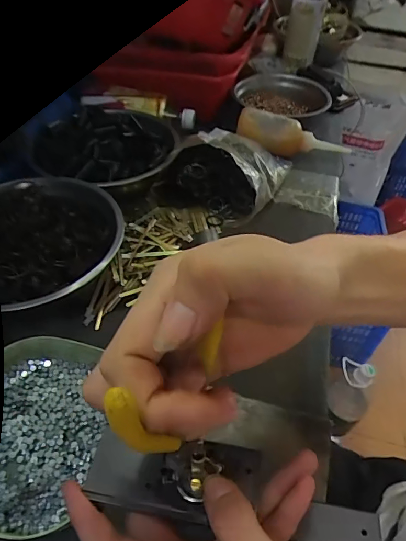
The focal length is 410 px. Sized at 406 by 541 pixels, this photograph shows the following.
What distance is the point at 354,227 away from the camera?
1.471 metres

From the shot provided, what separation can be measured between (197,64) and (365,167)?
845 millimetres

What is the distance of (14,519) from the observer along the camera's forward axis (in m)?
0.291

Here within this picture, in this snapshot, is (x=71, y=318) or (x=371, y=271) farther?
(x=71, y=318)

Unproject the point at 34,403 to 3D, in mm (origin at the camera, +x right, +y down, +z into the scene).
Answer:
(-145, 114, 354)

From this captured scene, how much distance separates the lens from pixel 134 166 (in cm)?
54.2

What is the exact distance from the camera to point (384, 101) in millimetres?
1244

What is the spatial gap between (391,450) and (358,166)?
2.664 ft

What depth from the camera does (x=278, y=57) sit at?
81.3cm

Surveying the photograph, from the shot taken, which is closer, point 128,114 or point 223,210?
point 223,210

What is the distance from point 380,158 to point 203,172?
1.002 m

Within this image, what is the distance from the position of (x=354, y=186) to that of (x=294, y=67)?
62.1 centimetres

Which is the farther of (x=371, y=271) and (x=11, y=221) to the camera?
(x=11, y=221)

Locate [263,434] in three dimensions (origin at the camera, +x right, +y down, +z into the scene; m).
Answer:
(0.048, 0.130, 0.329)

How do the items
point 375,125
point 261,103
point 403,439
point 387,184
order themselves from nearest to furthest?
point 261,103, point 403,439, point 375,125, point 387,184

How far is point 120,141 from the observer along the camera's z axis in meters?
0.556

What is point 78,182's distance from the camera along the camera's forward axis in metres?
0.491

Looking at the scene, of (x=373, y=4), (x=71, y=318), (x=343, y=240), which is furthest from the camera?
(x=373, y=4)

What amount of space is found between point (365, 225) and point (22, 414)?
1.383 meters

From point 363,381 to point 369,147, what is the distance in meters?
0.724

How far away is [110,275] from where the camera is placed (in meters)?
0.447

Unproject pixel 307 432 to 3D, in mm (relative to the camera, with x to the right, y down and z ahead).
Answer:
(83, 129, 330)

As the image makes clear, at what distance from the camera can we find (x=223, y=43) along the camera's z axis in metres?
0.657
